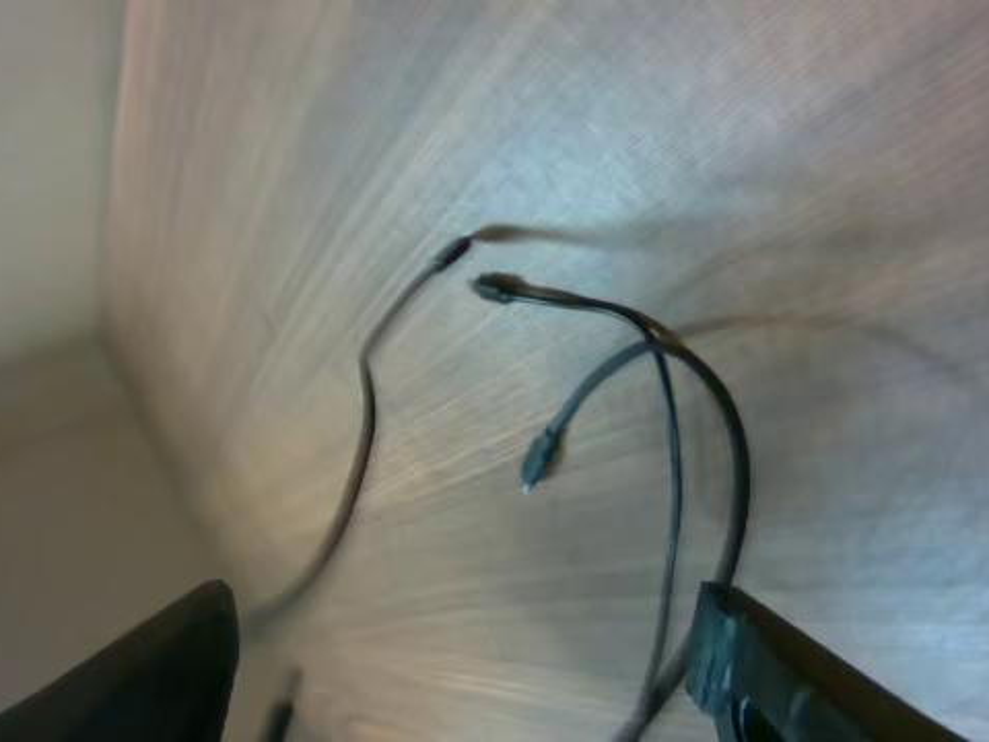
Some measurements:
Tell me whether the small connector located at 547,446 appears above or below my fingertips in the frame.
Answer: The small connector located at 547,446 appears above the fingertips in the frame.
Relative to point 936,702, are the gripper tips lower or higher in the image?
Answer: In the image, the gripper tips appear higher than point 936,702.
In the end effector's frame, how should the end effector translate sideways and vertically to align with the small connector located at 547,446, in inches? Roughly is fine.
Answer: Move the gripper 1in to the right and 3in down.
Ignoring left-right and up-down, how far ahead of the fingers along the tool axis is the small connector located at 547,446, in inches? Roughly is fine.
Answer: 8in from the fingertips.
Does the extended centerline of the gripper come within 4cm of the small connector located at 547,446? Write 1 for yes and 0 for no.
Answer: 0
